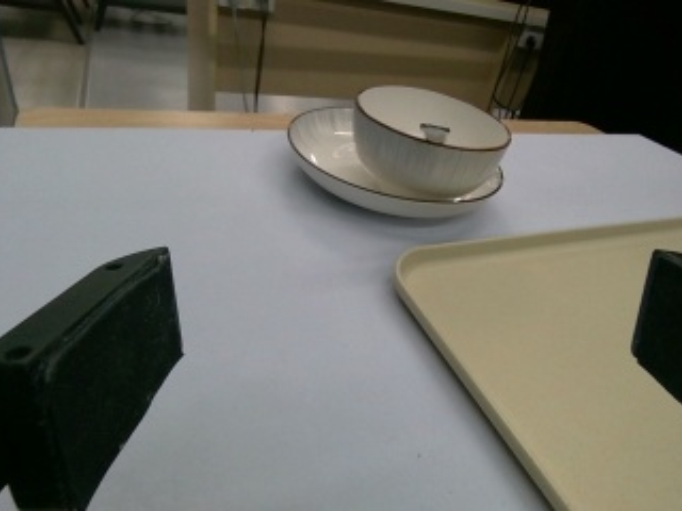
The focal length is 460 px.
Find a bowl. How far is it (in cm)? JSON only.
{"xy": [410, 143], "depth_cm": 29.6}
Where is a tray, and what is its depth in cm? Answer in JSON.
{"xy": [523, 303], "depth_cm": 28.3}
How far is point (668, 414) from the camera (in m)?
0.231
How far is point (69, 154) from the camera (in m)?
0.345
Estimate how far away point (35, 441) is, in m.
0.057
